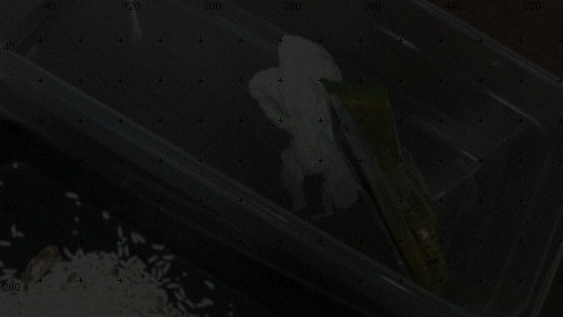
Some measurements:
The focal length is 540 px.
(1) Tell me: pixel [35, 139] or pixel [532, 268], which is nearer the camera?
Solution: pixel [532, 268]
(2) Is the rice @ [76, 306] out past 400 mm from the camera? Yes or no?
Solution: no
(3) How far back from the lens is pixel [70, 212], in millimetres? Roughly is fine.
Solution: 314 mm
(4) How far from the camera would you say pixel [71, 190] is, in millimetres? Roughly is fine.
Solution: 318 mm
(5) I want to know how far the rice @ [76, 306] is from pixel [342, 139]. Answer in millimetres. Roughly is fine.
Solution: 168 mm
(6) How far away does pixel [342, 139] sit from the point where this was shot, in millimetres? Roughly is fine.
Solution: 303 mm
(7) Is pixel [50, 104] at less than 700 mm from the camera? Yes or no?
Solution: yes
